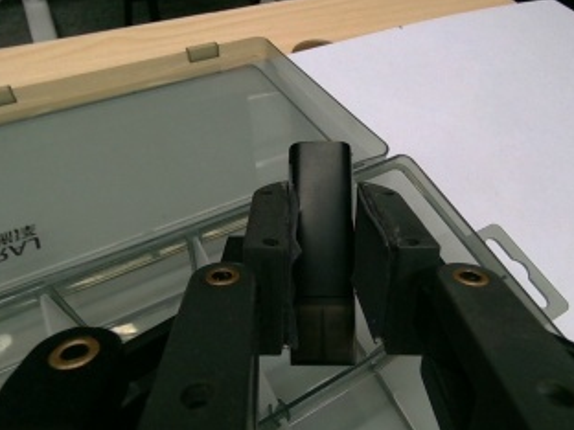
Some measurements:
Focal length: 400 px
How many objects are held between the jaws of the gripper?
One object
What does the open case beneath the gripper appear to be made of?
Transparent plastic
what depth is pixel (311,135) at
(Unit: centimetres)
21.1
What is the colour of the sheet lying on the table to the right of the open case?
The sheet is white.
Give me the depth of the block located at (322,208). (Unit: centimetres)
9.7
